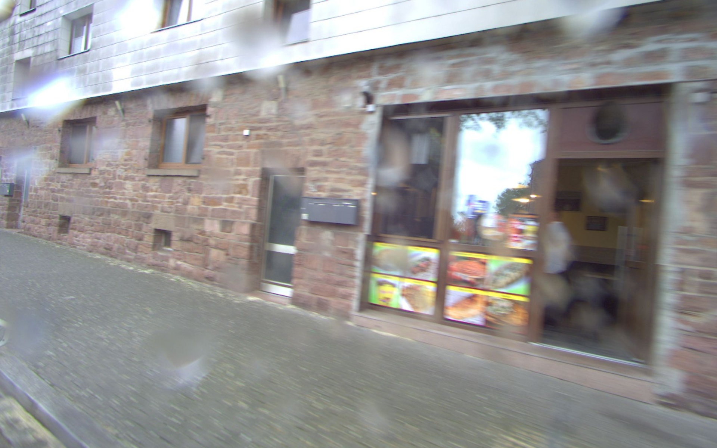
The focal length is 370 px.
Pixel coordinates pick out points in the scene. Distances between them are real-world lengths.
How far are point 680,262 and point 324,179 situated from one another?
14.1ft

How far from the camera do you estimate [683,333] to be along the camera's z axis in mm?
3466

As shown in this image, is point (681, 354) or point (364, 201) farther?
point (364, 201)

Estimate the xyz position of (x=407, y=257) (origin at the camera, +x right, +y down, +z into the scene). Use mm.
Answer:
(664, 321, 5155)

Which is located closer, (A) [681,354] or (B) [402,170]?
(A) [681,354]

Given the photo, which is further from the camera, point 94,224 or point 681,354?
point 94,224

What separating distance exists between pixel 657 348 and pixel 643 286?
77cm

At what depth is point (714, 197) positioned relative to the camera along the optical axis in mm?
3485

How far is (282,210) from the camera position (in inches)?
292

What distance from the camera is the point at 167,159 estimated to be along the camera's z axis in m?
8.08

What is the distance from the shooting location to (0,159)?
39.1ft

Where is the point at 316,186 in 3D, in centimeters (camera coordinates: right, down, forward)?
(-66, -69, 564)

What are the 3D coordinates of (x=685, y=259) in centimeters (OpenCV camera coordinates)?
(314, 24, 356)

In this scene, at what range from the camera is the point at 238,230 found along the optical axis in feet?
20.6

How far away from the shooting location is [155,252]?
7383 millimetres

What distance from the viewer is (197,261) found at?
6.74 metres

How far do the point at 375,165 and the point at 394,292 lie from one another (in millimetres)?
1747

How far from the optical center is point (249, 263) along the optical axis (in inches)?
243

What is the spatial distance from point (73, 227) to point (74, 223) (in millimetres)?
113

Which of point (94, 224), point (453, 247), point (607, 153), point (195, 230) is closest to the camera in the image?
point (607, 153)

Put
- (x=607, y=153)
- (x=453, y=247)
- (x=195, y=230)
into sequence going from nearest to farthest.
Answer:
1. (x=607, y=153)
2. (x=453, y=247)
3. (x=195, y=230)

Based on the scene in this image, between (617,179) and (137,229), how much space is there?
434 inches

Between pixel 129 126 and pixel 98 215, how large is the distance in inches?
81.5
